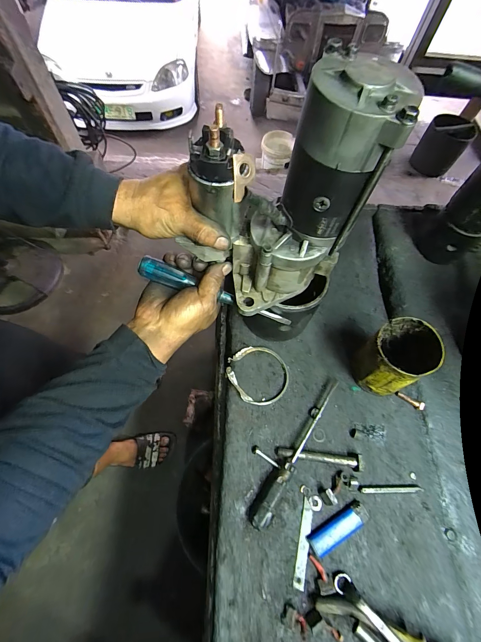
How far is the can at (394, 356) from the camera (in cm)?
39.9
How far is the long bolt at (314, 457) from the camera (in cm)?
39.4
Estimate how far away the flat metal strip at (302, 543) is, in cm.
35.8
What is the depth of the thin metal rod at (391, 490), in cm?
37.4
